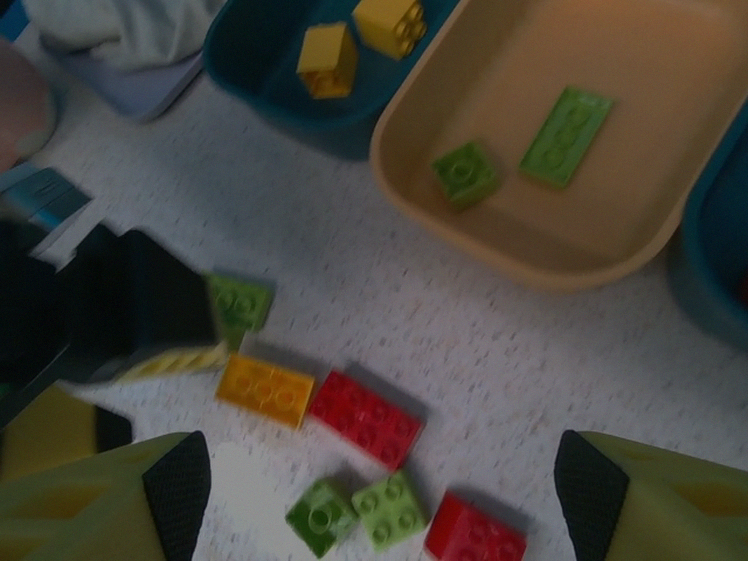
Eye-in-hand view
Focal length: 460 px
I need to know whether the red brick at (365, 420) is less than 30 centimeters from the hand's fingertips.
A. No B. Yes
B.
